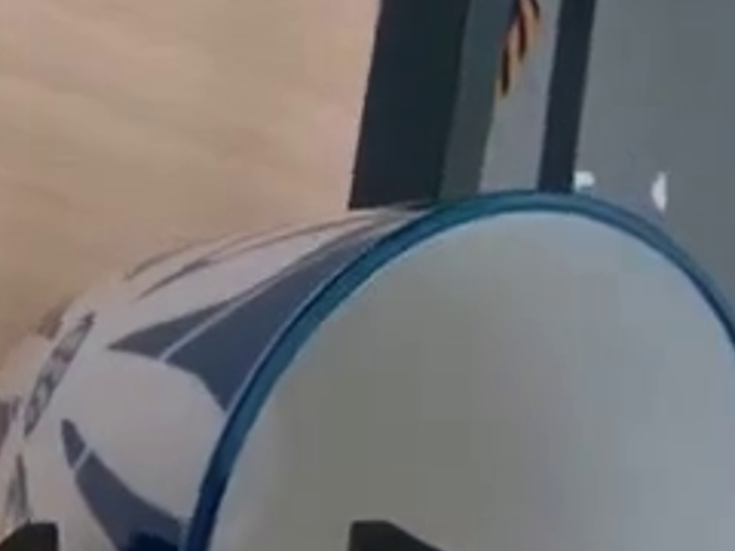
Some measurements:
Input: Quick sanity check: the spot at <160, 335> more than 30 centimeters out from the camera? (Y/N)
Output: N
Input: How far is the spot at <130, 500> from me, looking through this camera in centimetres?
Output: 10.9 centimeters
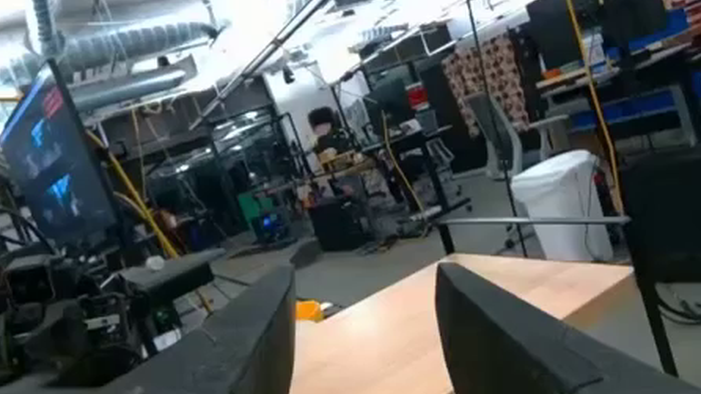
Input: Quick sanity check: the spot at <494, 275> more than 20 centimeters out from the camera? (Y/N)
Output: Y
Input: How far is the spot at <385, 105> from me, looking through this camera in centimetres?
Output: 468.4 centimeters
